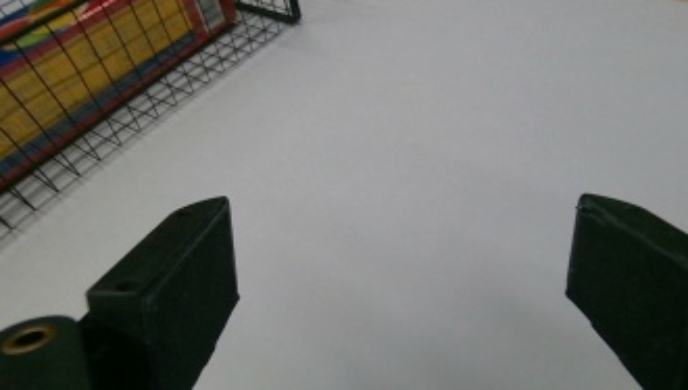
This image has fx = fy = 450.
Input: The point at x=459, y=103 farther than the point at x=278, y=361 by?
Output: about 0.083 metres
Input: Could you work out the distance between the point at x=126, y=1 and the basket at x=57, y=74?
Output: about 0.057 metres
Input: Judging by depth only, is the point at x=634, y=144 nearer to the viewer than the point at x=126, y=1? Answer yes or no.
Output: yes
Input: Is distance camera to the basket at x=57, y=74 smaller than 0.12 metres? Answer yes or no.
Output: no
